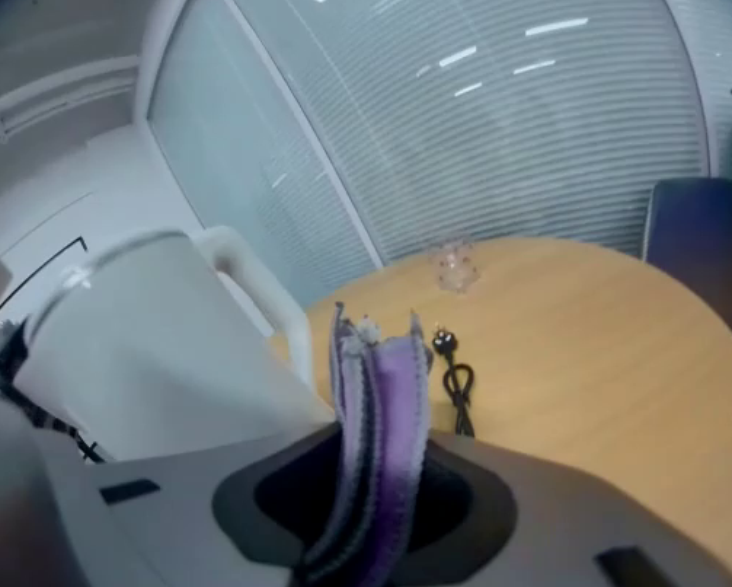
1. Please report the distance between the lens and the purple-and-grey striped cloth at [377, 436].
7.2 cm
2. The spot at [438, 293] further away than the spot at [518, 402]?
yes
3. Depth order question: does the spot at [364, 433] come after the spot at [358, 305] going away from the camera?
no
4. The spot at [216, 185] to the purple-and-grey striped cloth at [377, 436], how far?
138.3 cm
